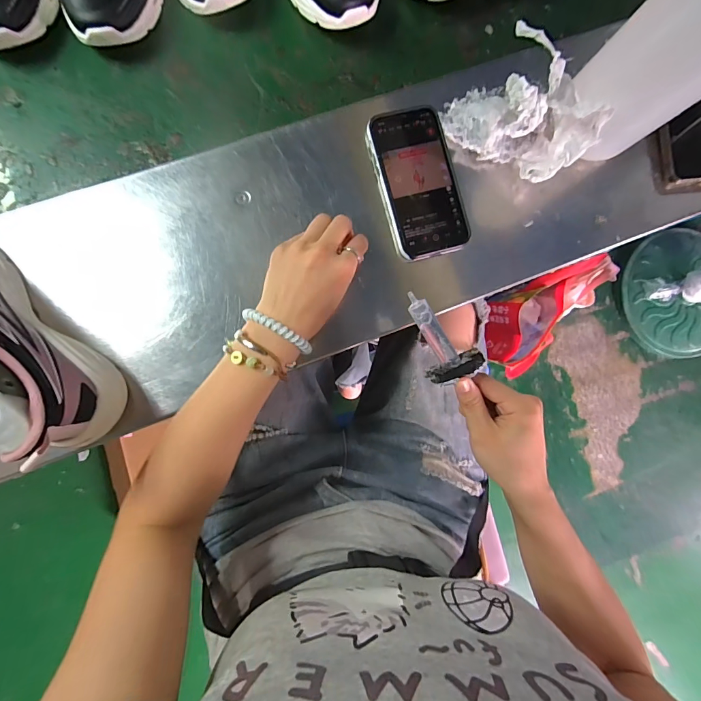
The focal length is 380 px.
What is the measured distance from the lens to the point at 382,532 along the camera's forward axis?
1.308ft

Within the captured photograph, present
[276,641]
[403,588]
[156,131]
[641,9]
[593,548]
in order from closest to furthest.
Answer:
1. [276,641]
2. [403,588]
3. [641,9]
4. [156,131]
5. [593,548]

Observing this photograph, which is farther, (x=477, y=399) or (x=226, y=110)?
(x=226, y=110)

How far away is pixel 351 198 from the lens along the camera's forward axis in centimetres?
39.8

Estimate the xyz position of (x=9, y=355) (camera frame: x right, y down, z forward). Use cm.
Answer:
(-24.6, 0.4, 27.7)

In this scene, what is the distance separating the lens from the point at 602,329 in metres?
1.252

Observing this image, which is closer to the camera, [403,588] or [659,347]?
[403,588]

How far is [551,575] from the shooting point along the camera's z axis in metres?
0.341

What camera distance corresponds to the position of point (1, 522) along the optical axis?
103.2cm

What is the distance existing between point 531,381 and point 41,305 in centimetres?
121.7

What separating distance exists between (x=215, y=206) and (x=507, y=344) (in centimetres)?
69.5

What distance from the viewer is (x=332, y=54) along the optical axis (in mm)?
426

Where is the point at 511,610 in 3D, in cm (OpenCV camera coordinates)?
(11.0, 17.9, 26.4)

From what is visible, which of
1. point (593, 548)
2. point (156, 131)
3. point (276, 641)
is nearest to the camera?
point (276, 641)

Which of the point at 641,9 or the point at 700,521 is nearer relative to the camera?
the point at 641,9

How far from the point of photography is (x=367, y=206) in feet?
1.313

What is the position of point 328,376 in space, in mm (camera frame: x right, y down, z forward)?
(-29, 34, 499)

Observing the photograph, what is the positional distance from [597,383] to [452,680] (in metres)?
1.293

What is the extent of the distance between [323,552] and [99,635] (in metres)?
0.199

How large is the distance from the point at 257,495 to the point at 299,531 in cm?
7.8

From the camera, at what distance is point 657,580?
4.257 ft

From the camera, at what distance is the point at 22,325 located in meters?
0.307

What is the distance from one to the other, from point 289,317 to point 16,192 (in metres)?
0.325
